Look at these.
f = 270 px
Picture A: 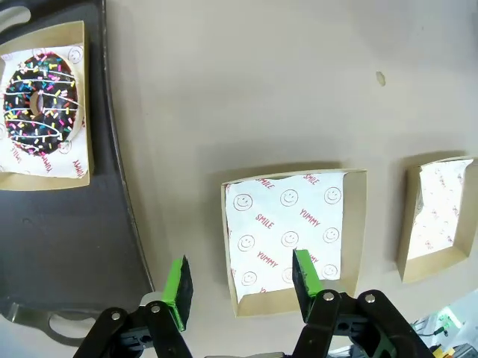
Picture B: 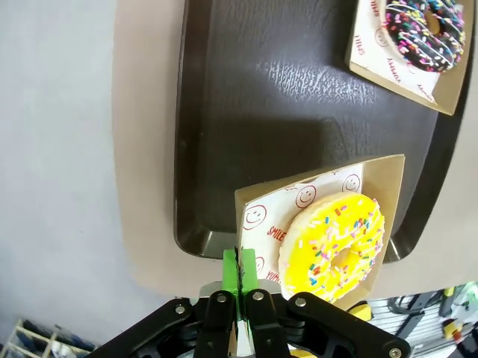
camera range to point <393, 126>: 242 mm
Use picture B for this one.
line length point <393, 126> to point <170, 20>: 239 mm
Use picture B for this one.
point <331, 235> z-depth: 161 mm
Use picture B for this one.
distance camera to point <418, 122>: 239 mm
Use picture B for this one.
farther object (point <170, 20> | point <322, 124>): point <322, 124>
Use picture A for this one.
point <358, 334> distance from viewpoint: 89 mm
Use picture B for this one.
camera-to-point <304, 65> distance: 220 mm
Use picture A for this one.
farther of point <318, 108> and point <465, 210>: point <465, 210>
